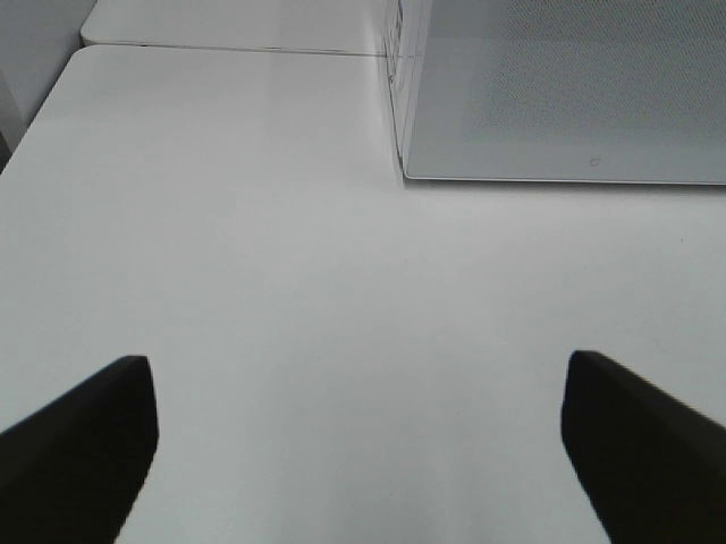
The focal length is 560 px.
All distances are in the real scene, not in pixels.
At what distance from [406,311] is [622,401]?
33.3 centimetres

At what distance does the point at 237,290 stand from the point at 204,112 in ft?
0.809

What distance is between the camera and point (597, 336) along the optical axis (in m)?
0.425

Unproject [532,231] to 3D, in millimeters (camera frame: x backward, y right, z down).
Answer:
(-498, 152, -14)

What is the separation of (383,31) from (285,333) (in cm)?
47.8

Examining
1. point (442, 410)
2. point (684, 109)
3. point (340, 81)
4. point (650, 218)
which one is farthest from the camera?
point (340, 81)

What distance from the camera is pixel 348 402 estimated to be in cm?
37.5

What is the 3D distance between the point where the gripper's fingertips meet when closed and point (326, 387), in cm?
27.0

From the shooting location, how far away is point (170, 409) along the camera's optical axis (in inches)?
14.33

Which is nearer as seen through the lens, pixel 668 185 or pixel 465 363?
pixel 465 363

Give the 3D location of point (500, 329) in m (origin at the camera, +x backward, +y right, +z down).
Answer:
(-0.424, 0.106, 0.062)

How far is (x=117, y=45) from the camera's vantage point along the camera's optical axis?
2.214ft

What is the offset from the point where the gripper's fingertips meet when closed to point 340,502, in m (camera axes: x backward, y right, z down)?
(-0.209, -0.012, 0.118)

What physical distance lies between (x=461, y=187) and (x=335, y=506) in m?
0.311

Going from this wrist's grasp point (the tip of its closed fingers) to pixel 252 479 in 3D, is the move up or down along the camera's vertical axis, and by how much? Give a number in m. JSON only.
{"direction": "down", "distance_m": 0.107}

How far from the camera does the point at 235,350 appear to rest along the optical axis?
0.397 m

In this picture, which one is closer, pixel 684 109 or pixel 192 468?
pixel 192 468

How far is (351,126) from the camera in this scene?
59.1 cm

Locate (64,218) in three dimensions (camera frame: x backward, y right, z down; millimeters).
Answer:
(-477, -250, -25)

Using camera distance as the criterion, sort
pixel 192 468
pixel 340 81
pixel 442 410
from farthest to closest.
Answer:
pixel 340 81
pixel 442 410
pixel 192 468

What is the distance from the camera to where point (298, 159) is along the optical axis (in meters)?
0.549

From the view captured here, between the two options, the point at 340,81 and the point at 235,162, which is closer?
the point at 235,162

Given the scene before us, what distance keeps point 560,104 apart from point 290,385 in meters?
0.312

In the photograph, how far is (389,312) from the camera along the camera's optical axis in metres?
0.429

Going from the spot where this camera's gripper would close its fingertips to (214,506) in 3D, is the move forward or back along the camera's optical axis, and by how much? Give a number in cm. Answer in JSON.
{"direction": "forward", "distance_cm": 20.4}

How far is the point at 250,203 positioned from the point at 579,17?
0.993 ft

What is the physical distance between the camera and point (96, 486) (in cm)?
9.6
